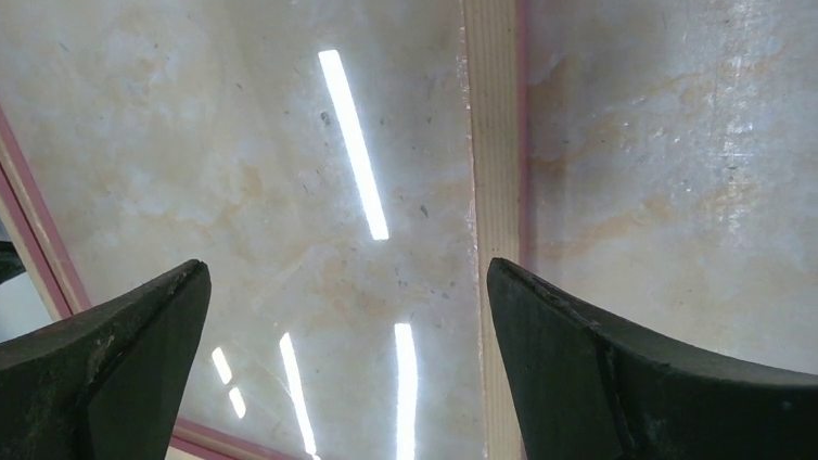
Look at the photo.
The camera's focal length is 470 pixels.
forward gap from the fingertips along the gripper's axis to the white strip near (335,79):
3.1 inches
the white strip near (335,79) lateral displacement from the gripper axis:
Left 0.2 inches
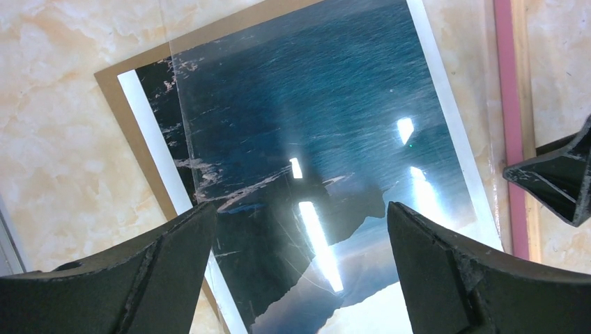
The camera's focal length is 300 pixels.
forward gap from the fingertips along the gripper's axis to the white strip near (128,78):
6.3 inches
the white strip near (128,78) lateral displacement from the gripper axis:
Left 6.3 inches
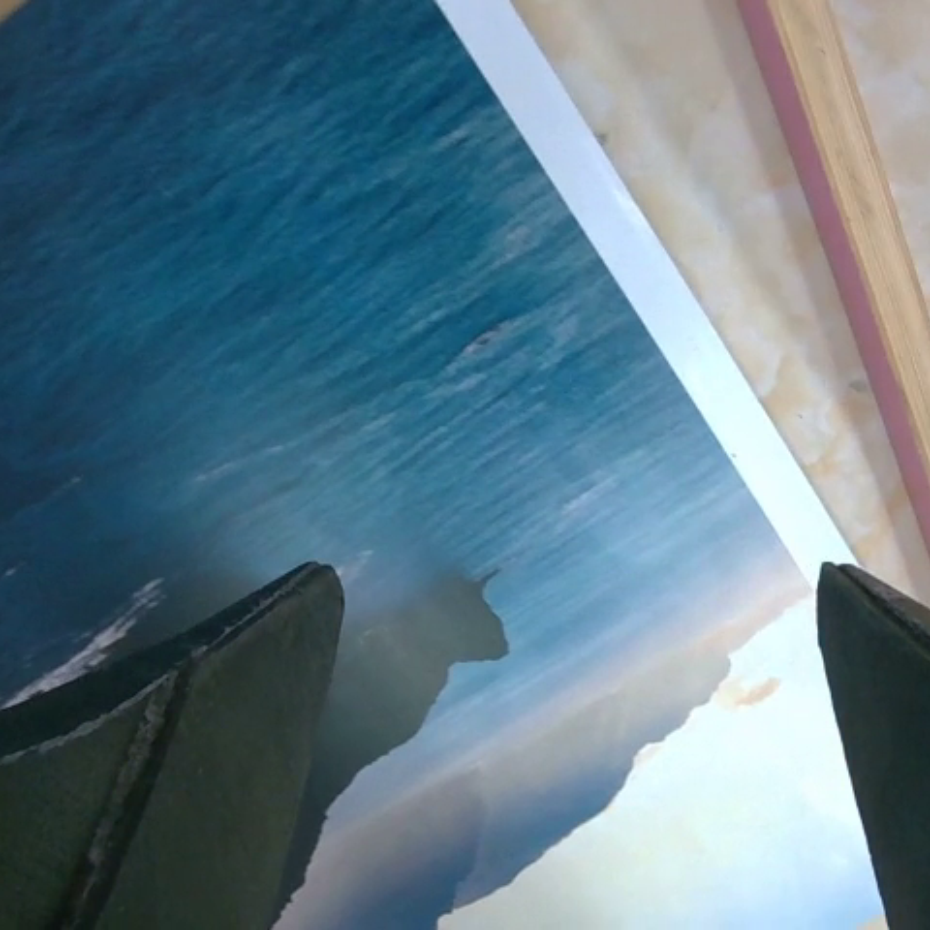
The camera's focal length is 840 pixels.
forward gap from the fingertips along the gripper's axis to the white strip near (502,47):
5.8 inches
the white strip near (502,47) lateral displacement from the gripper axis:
Left 0.8 inches
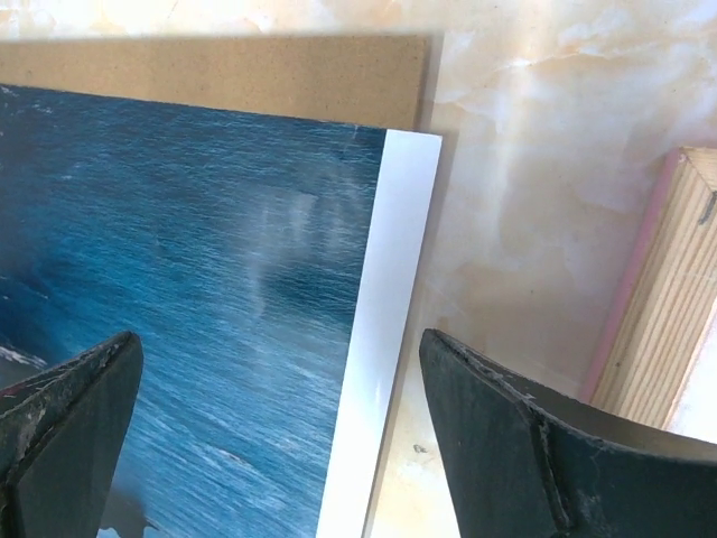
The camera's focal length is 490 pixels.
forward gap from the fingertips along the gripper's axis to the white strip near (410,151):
1.5 inches
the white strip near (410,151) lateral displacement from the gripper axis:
Right 1.5 inches
